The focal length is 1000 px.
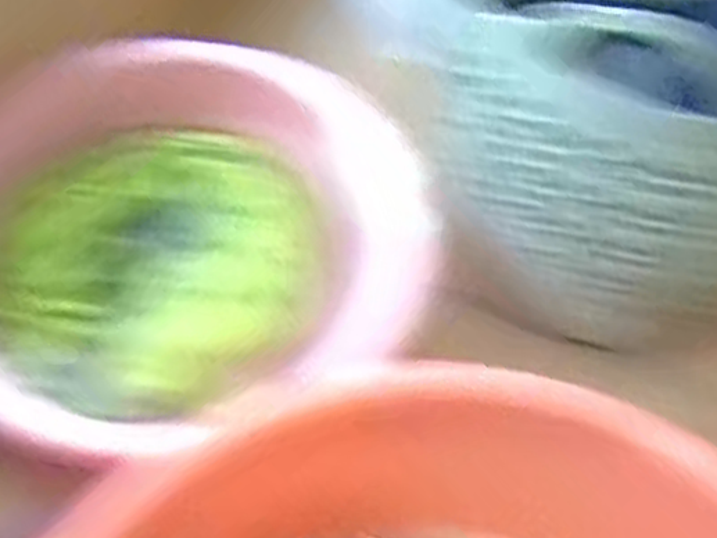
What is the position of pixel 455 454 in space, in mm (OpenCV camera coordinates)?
(56, 107, 579)

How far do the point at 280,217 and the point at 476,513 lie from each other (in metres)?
0.27

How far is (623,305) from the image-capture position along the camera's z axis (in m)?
0.75

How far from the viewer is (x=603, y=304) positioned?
0.75 metres

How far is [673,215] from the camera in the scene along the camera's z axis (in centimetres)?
64.1

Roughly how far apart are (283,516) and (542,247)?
0.900ft

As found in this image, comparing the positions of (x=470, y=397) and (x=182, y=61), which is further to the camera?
(x=182, y=61)

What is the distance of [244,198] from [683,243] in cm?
31.5

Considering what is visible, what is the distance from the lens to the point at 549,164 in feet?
2.15

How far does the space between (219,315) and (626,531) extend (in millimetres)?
303

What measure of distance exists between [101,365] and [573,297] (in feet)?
1.13

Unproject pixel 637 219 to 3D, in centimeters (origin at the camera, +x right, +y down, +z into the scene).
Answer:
(18.1, -3.2, 65.3)

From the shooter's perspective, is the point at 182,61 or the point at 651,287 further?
the point at 182,61

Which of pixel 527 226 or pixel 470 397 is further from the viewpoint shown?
pixel 527 226

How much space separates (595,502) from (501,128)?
0.24 meters

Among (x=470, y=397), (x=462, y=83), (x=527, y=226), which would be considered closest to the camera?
(x=470, y=397)

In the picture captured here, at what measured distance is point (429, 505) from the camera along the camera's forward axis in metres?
0.59

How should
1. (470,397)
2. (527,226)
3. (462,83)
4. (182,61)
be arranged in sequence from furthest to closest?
(182,61), (527,226), (462,83), (470,397)

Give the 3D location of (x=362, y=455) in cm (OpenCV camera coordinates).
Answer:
(0.2, 10.6, 56.8)

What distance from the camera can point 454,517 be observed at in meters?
0.60

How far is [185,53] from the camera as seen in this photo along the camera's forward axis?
826mm

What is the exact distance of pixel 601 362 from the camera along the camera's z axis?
31.63 inches

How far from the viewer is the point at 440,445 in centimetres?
57.6
